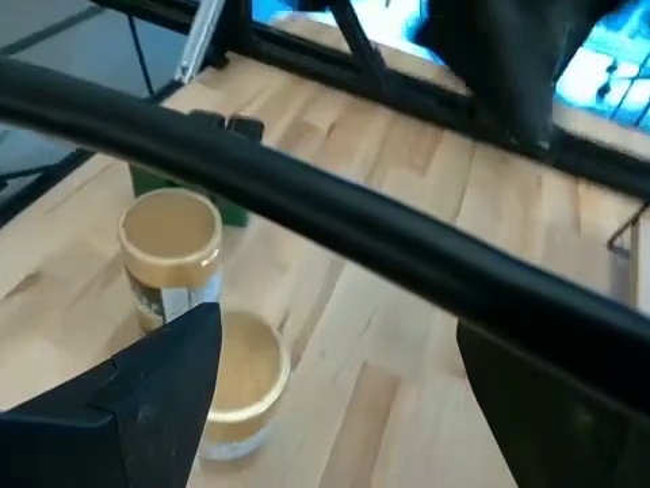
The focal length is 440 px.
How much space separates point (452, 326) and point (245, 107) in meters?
0.35

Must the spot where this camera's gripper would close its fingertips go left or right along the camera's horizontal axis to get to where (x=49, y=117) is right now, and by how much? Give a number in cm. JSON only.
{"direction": "left", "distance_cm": 3.8}

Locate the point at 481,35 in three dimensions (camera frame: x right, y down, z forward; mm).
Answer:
(62, -83, 178)

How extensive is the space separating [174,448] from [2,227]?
374 mm

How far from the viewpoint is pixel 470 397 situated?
34.1 cm

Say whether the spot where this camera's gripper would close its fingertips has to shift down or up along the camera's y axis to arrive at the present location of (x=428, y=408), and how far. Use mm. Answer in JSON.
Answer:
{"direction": "down", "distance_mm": 103}

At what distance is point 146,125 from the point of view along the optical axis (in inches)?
2.03

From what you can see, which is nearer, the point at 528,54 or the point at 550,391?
the point at 550,391

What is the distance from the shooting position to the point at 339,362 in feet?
1.11

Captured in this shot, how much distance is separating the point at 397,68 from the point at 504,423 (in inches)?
25.15

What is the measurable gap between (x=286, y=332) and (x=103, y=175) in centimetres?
24.1

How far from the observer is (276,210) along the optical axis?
0.167 feet

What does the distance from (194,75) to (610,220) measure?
1.752 feet

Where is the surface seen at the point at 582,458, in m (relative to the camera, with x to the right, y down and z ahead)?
(0.039, 0.033, 0.068)

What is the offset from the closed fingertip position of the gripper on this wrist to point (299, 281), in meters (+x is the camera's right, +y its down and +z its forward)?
(-0.027, 0.013, 0.272)

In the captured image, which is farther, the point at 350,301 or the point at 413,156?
the point at 413,156

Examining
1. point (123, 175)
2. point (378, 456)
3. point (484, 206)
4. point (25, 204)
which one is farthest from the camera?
point (484, 206)

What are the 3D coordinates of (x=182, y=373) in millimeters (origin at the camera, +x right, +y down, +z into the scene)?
(-26, 24, 78)

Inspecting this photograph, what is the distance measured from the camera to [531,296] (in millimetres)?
47

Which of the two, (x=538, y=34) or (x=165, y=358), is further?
(x=538, y=34)

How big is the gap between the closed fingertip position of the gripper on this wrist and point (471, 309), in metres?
0.06

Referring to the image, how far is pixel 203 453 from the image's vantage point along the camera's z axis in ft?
0.73

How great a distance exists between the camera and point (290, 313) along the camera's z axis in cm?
35.8

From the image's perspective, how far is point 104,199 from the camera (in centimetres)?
39.7

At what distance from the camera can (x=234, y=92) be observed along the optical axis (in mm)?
553

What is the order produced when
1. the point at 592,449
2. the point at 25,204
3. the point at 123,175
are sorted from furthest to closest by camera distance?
1. the point at 123,175
2. the point at 25,204
3. the point at 592,449

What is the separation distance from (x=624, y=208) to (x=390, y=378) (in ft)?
1.32
